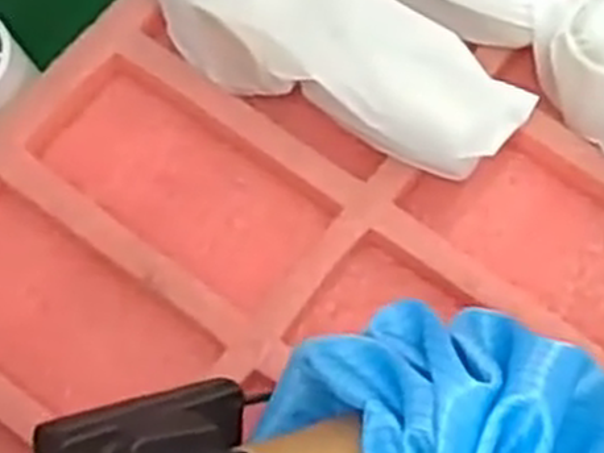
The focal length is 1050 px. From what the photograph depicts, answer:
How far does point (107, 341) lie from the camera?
1.602 feet

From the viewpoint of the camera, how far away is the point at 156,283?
1.547 feet

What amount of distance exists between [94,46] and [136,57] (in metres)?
0.02

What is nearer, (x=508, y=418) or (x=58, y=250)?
(x=508, y=418)

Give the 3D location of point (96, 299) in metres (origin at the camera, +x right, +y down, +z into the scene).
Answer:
(-0.094, 0.034, 0.495)

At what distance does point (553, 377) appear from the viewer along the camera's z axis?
0.35 metres

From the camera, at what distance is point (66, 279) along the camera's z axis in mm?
498

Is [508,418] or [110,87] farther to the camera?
[110,87]

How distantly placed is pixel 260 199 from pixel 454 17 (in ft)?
0.42

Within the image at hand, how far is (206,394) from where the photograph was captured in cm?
38.7

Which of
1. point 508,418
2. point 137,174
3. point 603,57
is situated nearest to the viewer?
point 508,418

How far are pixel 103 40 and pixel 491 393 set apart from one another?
0.29 meters

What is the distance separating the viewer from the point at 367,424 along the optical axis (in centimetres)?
33.9

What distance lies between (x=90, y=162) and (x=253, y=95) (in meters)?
0.09

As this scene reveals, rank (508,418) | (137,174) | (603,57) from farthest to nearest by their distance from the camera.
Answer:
(137,174) > (603,57) > (508,418)

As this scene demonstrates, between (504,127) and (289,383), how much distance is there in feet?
0.48

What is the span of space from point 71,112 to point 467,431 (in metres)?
0.28

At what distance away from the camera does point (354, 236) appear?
476mm

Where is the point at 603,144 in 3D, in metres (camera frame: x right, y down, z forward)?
(0.142, -0.039, 0.484)

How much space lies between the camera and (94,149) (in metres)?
0.52

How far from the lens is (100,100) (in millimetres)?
531

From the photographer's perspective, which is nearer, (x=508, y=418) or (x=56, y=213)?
(x=508, y=418)

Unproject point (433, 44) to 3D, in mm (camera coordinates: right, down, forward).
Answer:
(58, -80, 456)
